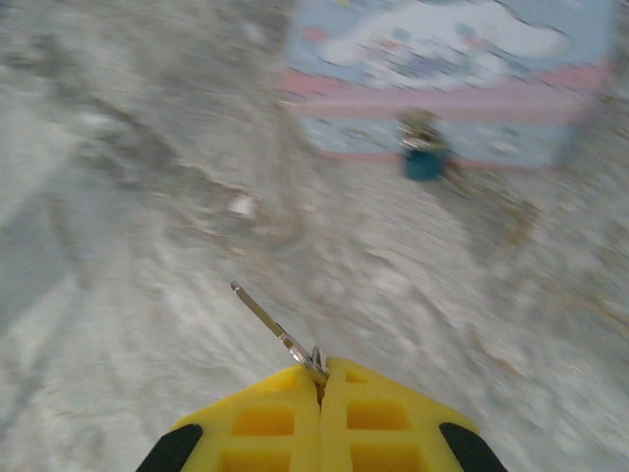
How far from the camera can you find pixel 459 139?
224 millimetres

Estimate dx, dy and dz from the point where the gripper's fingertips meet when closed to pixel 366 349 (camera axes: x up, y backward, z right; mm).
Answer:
(-38, -153, 31)

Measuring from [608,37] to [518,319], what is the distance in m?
0.15

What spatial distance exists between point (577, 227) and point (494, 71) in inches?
4.38

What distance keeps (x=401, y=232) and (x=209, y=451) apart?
8.66 inches

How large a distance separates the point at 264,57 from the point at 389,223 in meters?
0.20

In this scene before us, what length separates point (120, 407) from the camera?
0.959ft

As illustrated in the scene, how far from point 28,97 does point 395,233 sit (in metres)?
0.47

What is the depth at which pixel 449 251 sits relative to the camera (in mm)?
248

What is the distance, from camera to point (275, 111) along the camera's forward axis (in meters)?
0.33

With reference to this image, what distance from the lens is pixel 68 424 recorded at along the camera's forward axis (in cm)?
30.3

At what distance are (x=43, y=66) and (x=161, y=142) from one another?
0.24m

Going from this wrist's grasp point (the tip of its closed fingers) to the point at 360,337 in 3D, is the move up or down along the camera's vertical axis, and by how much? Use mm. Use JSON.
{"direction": "down", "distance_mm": 31}

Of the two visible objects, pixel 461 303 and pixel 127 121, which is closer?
pixel 461 303

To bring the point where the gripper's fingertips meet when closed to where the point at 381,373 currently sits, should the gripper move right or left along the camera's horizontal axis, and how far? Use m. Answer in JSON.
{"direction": "right", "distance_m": 0.040}

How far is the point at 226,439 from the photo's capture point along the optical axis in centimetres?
6.1

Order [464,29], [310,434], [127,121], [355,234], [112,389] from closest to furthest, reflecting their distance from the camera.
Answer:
[310,434]
[464,29]
[355,234]
[112,389]
[127,121]

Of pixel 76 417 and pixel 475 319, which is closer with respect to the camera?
pixel 475 319

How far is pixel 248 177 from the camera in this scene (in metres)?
0.32

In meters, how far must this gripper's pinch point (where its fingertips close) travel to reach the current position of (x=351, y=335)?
0.16

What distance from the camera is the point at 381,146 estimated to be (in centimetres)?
25.8

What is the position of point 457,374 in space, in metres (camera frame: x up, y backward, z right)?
(-0.082, -0.226, 0.083)

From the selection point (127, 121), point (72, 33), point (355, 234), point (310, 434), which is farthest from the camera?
point (72, 33)

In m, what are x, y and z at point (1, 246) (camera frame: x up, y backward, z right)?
(-0.011, -0.390, -0.324)

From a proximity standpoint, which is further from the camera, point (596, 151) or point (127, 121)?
point (127, 121)

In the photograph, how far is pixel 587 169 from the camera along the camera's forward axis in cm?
23.7

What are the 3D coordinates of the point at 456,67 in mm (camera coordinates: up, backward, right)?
(85, -194, 71)
